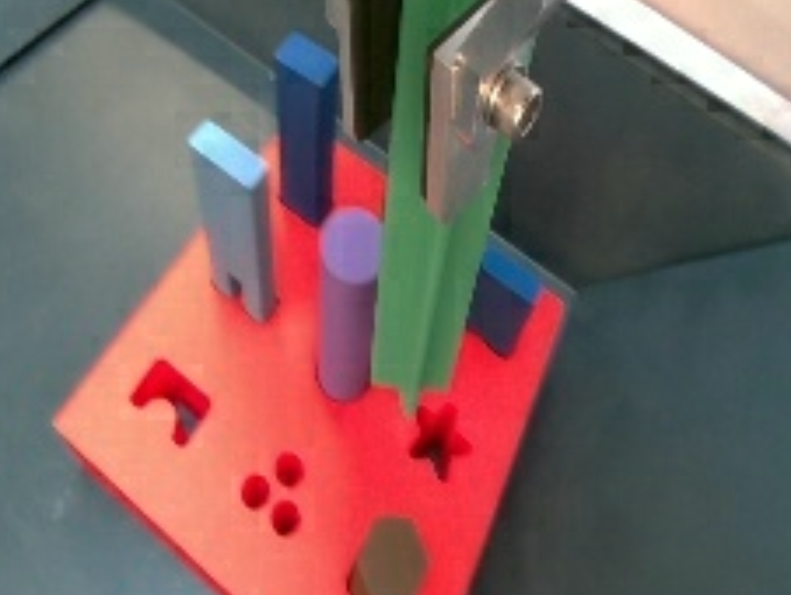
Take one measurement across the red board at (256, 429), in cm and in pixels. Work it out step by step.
Real size ≈ 24.3 cm
Edge pixels: (89, 371), (495, 513)
Apparent size = √((495 − 89)² + (513 − 371)²) = 430 px
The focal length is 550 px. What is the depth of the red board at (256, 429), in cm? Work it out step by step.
Depth = focal length × real size / apparent size = 550 × 24.3 / 430 = 31.1 cm
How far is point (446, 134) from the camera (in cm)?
11.7
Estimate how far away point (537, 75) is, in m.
0.395
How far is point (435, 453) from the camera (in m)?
0.356
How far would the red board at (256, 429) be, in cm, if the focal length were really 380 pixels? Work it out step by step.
Depth = focal length × real size / apparent size = 380 × 24.3 / 430 = 21.5 cm
